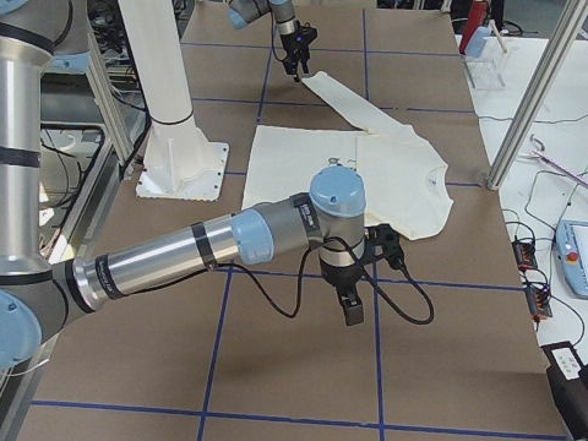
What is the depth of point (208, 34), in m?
2.00
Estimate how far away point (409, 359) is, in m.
1.10
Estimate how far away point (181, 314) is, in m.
1.17
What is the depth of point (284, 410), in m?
1.02
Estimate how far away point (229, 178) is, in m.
1.47
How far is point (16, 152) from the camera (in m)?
0.56
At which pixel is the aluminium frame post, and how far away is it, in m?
(572, 20), 1.014 m
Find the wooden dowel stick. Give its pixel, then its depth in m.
(500, 41), 1.848 m
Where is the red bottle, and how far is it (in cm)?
(475, 18), 197.9 cm
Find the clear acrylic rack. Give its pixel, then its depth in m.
(484, 58), 1.929 m
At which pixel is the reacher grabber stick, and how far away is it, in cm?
(580, 179), 159.6 cm
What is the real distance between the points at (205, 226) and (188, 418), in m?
0.49
